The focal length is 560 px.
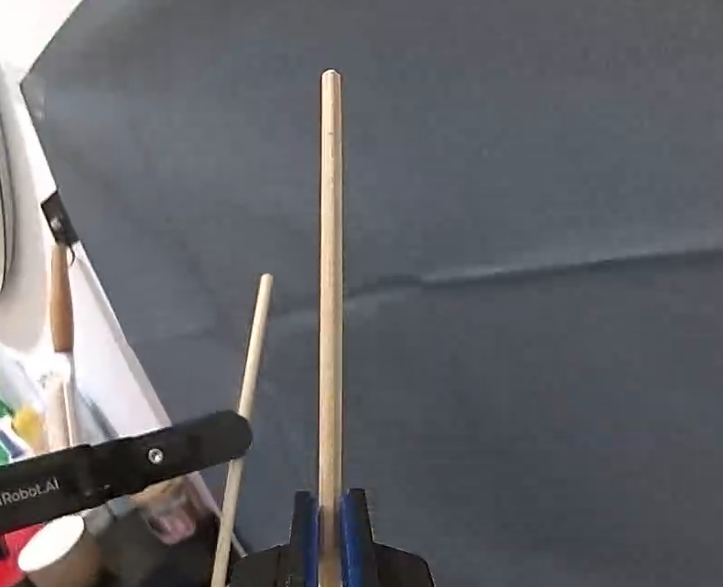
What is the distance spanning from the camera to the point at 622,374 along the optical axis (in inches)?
10.83

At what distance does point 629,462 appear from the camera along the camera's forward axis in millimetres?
292

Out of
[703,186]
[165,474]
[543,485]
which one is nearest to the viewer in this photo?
[165,474]

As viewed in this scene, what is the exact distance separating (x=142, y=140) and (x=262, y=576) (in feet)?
1.329

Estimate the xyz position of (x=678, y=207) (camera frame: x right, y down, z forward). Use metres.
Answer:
(0.146, -0.044, 0.228)

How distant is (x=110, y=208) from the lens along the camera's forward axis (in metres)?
0.482

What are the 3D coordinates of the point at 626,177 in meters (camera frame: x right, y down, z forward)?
(0.123, -0.057, 0.238)

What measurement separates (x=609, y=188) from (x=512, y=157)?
50mm

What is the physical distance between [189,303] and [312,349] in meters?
0.134

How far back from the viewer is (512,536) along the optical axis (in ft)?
1.205

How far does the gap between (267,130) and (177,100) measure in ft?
0.290

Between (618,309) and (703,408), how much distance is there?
0.072m

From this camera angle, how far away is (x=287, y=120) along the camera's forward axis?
0.334 meters

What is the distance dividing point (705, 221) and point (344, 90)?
0.200 meters

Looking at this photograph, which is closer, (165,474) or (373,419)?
(165,474)

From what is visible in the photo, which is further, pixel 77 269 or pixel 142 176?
pixel 77 269

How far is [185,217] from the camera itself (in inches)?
16.66

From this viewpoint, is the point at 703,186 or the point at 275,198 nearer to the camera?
the point at 703,186

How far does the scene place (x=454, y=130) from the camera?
0.279 m

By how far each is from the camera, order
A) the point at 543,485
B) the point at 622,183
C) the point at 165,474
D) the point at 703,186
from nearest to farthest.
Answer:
the point at 165,474 → the point at 703,186 → the point at 622,183 → the point at 543,485

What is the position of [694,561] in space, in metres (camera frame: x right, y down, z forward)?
(0.220, 0.162, 0.286)

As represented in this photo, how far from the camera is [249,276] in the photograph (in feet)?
1.345

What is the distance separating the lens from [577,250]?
266 mm
